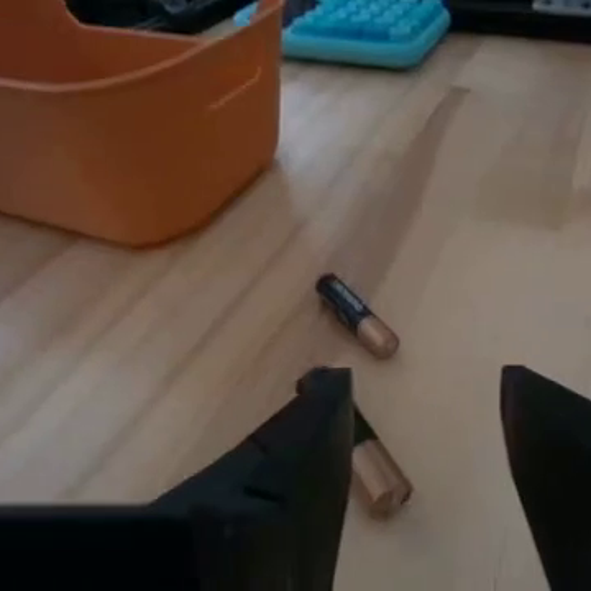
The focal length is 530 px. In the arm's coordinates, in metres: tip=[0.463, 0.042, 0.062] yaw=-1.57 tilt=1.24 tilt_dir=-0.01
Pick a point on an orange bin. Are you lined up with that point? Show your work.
Orange bin: pixel (89, 132)
Going straight down, the gripper lands at: (406, 529)
Error right in the image ≈ -0.111 m
Error up in the image ≈ 0.110 m
Image right, in the arm's axes = (cos(yaw), sin(yaw)) = (cos(-1.57), sin(-1.57)) = (0.001, -1.000)
Image up, in the arm's axes = (-sin(yaw), cos(yaw)) = (1.000, 0.001)
Move = error right × image right + error up × image up = -0.111 × (0.001, -1.000) + 0.110 × (1.000, 0.001) = (0.110, 0.111) m
New position = tip + move = (0.463, 0.042) + (0.110, 0.111) = (0.573, 0.153) m
Distance to move = √(0.110² + 0.111²) = 0.156 m
Lined up (within 0.02 m)? 0.156 ≥ 0.02, so no
